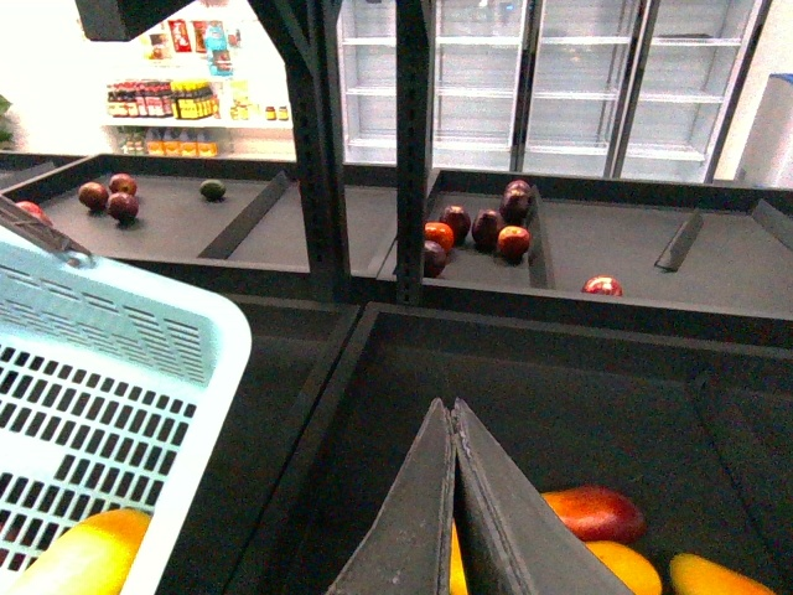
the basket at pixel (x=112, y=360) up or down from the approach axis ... down
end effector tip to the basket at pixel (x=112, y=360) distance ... 44.5 cm
